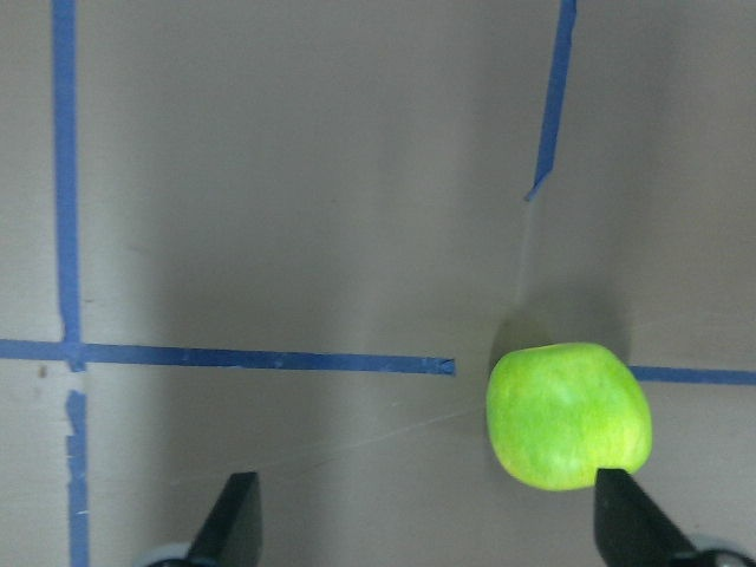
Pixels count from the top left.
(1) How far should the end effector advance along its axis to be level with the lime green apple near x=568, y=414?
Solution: About 119 mm.
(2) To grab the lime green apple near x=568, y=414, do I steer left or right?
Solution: Right.
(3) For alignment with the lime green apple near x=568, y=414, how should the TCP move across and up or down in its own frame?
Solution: 83 mm to the right / 22 mm down.
